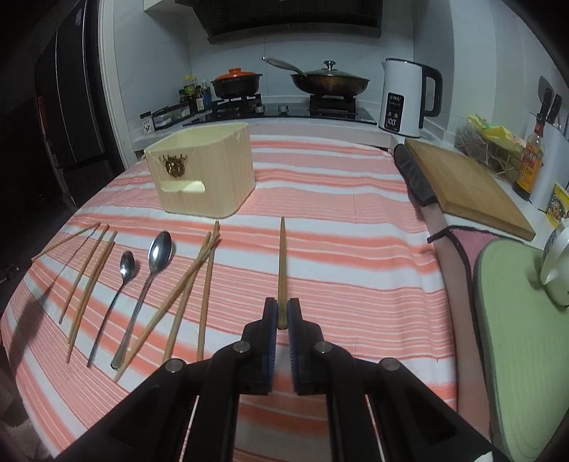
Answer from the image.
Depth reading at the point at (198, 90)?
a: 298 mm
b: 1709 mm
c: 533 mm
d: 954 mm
d

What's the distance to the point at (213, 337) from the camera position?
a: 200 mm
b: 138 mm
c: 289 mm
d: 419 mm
a

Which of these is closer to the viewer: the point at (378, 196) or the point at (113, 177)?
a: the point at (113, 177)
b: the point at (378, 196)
b

